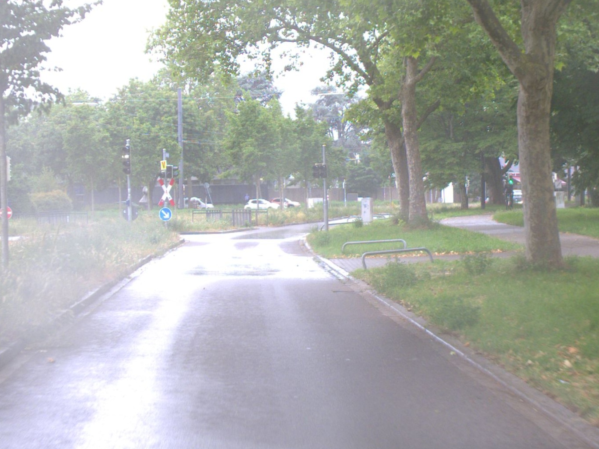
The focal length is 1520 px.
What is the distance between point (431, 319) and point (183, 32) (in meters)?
34.3

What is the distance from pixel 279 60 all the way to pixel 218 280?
3006 centimetres

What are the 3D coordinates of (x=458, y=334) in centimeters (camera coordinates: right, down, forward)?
(175, 120, 1686)

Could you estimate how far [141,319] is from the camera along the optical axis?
18.8 meters

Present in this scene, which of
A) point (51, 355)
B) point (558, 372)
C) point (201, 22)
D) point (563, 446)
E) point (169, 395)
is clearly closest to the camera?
point (563, 446)

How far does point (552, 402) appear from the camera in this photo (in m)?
11.4

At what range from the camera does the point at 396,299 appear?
2274 cm

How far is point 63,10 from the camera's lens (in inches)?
826

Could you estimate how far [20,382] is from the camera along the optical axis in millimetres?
12212

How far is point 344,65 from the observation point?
5603 cm

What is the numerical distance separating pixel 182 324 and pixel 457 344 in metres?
3.56

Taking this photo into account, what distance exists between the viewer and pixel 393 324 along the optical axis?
18.5 m

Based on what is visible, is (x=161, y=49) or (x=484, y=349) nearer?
(x=484, y=349)

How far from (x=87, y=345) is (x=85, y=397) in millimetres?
3813

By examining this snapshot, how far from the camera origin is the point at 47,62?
19.8 metres

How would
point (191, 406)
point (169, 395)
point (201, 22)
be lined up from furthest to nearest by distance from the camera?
point (201, 22)
point (169, 395)
point (191, 406)

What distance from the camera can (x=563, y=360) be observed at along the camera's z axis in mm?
13495

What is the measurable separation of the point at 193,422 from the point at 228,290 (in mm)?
14743

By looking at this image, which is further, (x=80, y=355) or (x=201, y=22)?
(x=201, y=22)

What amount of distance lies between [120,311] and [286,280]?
26.1 ft

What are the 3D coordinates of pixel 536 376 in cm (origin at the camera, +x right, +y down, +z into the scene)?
(192, 122, 1242)

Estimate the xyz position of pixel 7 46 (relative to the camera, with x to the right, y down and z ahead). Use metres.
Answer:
(-3.88, -2.35, 20.11)
